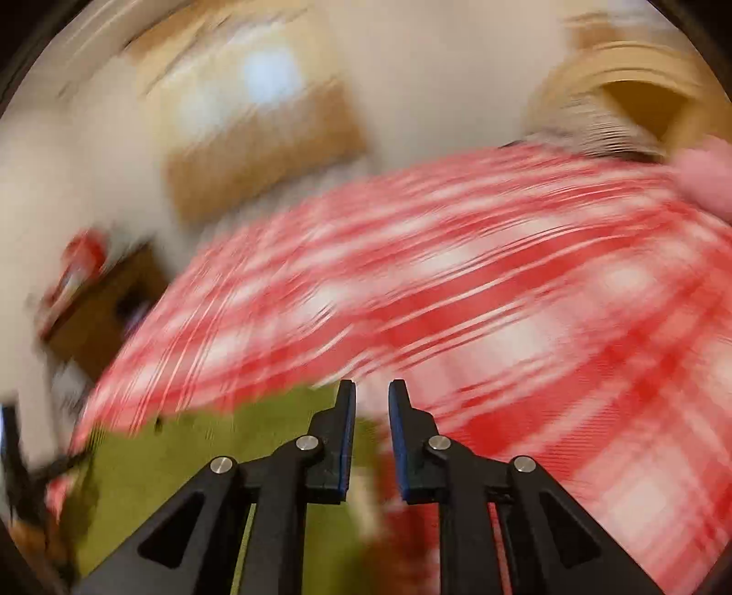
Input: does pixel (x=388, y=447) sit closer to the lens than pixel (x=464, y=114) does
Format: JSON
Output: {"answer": true}
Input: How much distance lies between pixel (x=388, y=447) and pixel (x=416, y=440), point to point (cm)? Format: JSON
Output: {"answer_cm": 9.6}
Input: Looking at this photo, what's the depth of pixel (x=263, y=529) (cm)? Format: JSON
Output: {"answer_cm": 4.4}
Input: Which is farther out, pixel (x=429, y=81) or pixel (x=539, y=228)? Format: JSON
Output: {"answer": "pixel (x=429, y=81)"}
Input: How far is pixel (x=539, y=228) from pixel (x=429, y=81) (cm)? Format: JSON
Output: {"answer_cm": 191.8}
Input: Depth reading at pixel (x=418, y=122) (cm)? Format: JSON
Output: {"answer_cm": 164.1}
